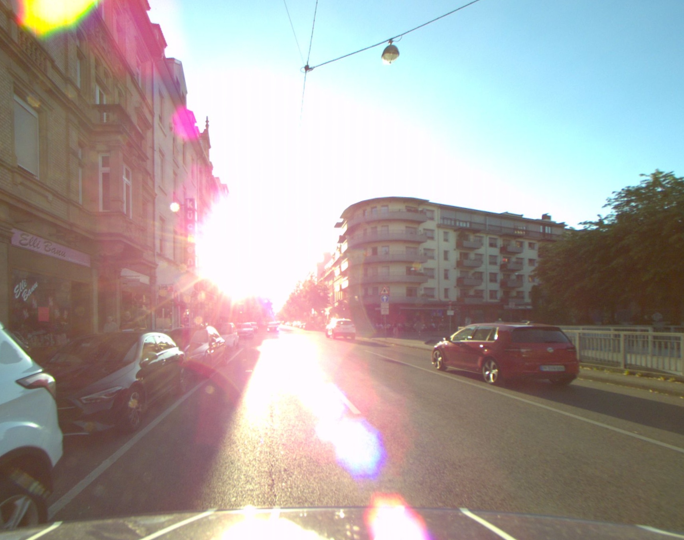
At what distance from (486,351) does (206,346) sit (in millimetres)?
7337

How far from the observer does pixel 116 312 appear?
13.2 metres

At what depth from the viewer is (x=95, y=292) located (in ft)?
38.2

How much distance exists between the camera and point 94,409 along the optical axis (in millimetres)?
3849

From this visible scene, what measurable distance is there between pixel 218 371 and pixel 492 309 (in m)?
58.2

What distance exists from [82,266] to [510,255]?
6618 centimetres

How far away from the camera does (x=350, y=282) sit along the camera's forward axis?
5458 centimetres

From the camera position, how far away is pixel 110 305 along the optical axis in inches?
515

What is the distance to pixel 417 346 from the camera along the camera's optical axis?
22.0 metres

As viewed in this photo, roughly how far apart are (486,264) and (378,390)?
5840 cm

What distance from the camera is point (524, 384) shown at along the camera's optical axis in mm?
7776

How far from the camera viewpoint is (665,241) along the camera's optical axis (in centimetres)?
2164

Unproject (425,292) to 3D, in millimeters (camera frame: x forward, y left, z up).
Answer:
(55414, -11428, -3514)

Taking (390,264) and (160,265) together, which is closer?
(160,265)

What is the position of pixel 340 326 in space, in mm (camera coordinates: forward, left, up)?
(29460, 268, -4602)

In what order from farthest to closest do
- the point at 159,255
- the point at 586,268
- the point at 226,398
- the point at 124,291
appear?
the point at 586,268 > the point at 159,255 > the point at 124,291 > the point at 226,398

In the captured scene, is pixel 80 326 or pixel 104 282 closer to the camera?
pixel 80 326

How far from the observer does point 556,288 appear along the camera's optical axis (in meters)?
25.7

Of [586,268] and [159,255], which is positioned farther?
[586,268]

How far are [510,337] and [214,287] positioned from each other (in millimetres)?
33399

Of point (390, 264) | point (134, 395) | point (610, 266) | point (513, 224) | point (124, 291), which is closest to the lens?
point (134, 395)

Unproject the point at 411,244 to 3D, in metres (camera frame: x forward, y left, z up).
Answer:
(54.34, -9.08, 3.13)

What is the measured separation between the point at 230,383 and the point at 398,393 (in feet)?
14.3
